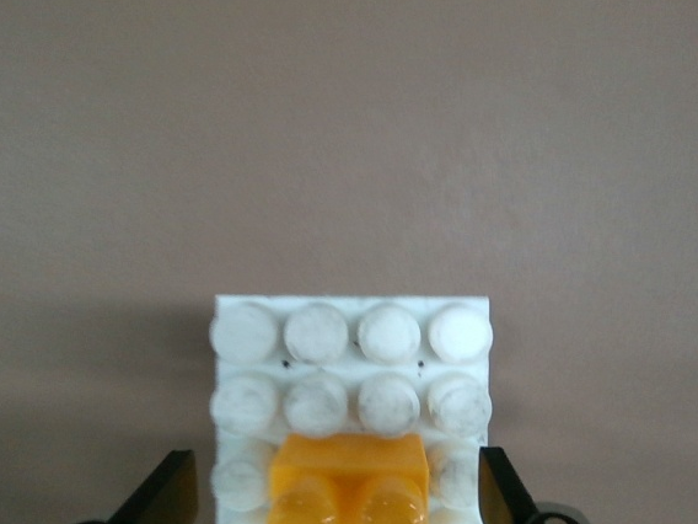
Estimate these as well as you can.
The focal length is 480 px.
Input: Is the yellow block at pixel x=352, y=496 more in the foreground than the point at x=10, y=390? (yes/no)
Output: yes
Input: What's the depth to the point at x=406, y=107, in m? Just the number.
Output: 0.226
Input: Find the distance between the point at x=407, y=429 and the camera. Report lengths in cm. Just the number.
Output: 20.5
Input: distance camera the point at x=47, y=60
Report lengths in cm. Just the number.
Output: 23.1
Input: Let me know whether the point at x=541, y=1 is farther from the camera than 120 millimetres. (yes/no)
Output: yes
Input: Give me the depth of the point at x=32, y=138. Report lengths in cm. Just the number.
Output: 23.0
